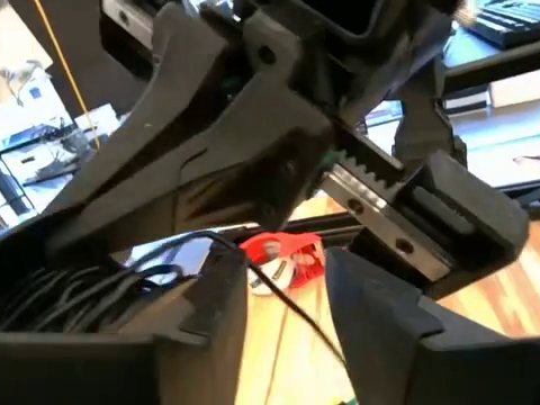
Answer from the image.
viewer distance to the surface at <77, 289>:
9 centimetres
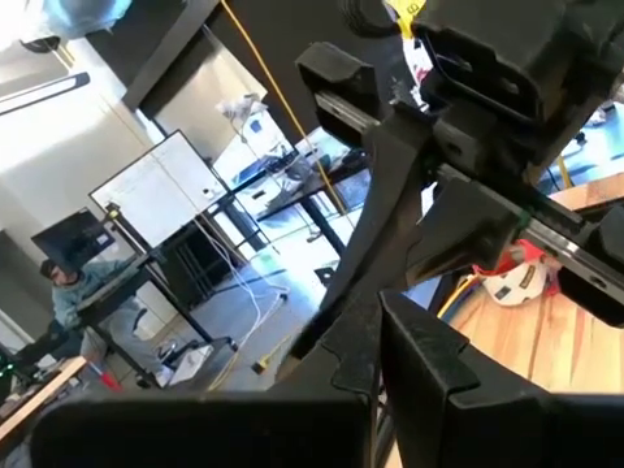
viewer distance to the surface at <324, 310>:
17 centimetres
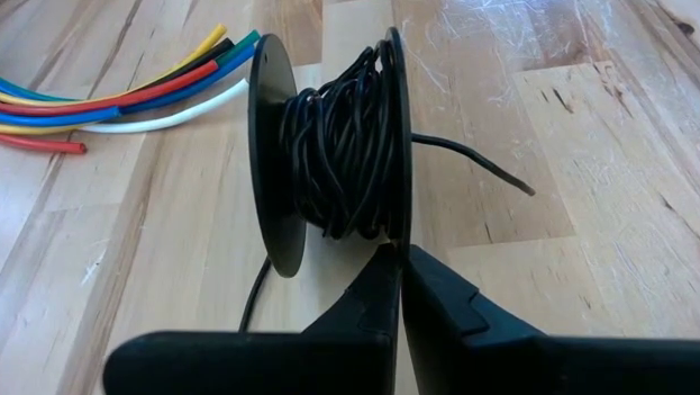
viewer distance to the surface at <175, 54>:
21 centimetres
